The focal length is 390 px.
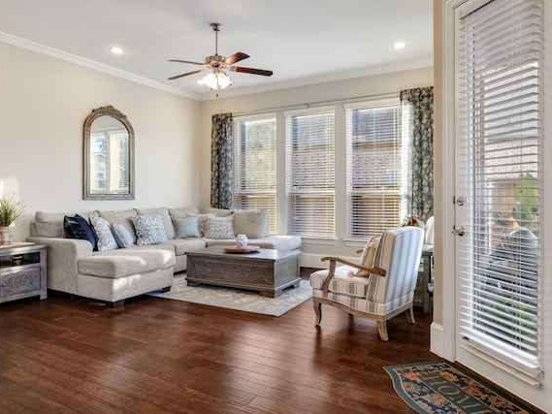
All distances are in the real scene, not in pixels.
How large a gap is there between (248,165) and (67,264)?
3.57 meters

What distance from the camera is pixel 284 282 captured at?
15.3 feet

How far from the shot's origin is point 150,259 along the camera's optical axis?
4.46 metres

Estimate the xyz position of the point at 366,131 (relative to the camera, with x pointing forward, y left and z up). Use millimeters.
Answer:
(6001, -1380, 1159)

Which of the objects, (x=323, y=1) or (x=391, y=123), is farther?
(x=391, y=123)

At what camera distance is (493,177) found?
2424 mm

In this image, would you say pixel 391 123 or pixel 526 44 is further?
pixel 391 123

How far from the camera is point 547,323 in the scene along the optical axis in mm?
2060

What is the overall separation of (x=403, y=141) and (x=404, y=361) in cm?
368

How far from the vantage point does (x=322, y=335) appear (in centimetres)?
330

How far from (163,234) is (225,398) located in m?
3.96

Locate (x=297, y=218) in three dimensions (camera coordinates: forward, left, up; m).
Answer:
(6.65, -0.36, -0.20)

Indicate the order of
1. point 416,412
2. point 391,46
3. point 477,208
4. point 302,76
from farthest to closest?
point 302,76 → point 391,46 → point 477,208 → point 416,412

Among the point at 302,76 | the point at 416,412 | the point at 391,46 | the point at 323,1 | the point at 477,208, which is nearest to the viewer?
the point at 416,412

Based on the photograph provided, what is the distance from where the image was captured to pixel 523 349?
2.20 m

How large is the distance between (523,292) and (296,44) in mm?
3844

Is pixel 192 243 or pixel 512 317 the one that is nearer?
pixel 512 317

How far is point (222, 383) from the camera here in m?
2.43

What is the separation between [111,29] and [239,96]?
297cm

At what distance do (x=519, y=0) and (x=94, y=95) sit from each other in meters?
5.23

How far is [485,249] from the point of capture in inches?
97.4

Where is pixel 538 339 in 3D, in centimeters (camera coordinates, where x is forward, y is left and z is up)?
(210, -140, -71)

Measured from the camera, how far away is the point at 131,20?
4170mm
